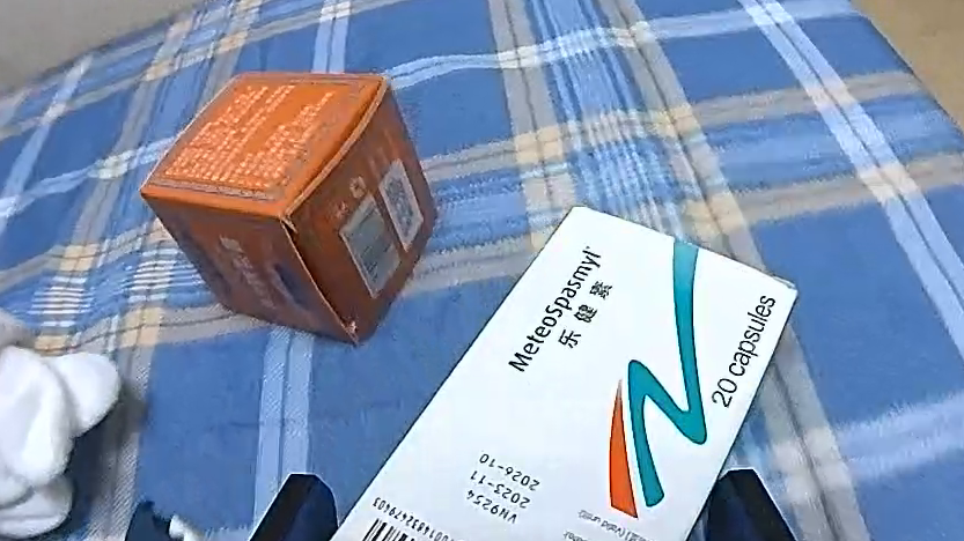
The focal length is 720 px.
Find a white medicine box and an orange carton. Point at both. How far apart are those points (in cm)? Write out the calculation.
White medicine box: at (580, 427), depth ≈ 11.4 cm
Orange carton: at (291, 207), depth ≈ 12.9 cm
Gap in the image plane ≈ 6.5 cm
Depth gap = 12.9 - 11.4 = 1.5 cm
Straight-line distance = √(gap in the image plane² + depth gap²) = √(6.5² + 1.5²) = 6.7 cm
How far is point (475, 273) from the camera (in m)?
0.168
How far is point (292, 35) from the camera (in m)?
0.262
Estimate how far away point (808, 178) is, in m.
0.168
